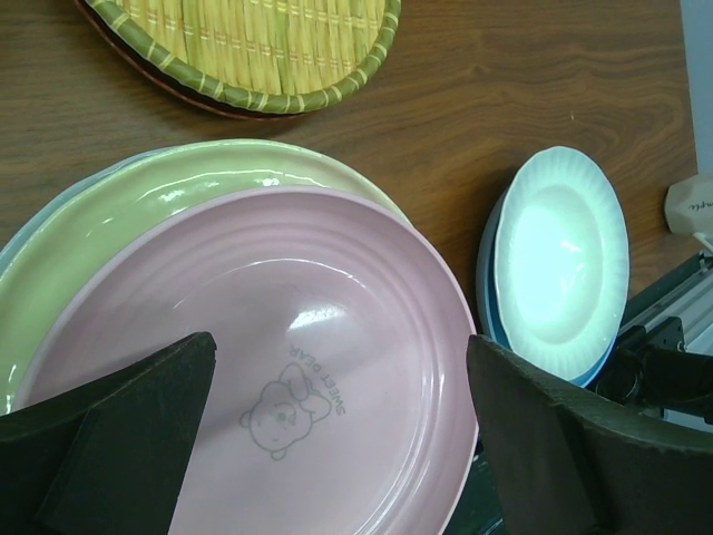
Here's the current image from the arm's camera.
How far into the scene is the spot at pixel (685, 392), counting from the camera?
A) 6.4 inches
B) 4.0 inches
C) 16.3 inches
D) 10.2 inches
C
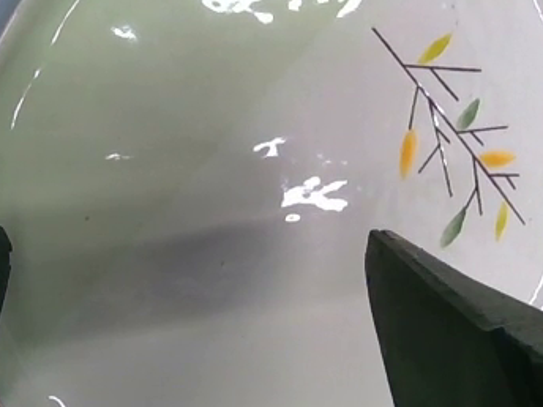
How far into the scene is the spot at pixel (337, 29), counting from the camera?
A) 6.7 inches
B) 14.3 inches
A
